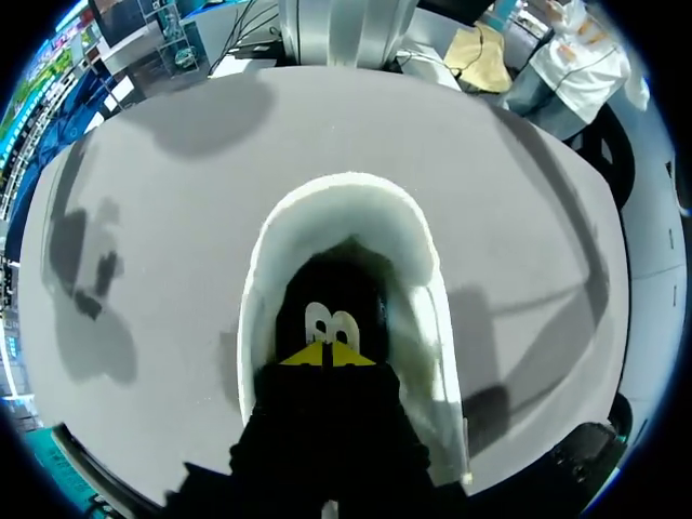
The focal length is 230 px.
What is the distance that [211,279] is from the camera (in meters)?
0.15

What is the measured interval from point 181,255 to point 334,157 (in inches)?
6.00

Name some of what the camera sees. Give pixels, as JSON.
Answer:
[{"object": "white heel collar", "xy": [346, 199]}, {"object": "black insole", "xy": [330, 322]}]

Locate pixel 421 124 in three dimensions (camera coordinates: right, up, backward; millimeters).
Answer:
(86, 140, -199)

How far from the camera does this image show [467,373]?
152mm

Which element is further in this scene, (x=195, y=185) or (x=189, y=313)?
(x=195, y=185)

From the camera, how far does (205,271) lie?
15.4 cm

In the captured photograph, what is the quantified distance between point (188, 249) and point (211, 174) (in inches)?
2.70

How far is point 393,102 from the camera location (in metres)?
0.20

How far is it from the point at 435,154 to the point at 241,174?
17.9 cm

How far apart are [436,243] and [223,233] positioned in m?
0.17

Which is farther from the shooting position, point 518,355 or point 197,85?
point 197,85

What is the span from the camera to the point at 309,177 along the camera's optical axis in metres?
0.17

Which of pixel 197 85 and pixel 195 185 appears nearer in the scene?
pixel 195 185

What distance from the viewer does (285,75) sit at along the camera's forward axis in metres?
0.20

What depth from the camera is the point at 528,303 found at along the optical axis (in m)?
0.17

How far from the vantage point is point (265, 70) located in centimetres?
20.5

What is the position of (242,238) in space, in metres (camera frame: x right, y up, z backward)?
(-0.072, 0.015, -0.161)
